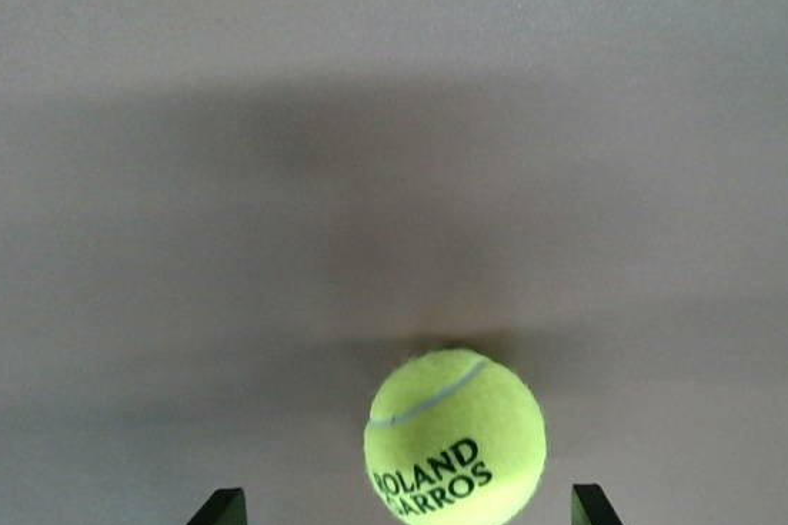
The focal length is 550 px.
### wrist cam says up or down from the gripper axis for the tennis ball at (457, 445)?
Up

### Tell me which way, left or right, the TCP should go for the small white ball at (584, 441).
I can't tell, because I don't see any small white ball.

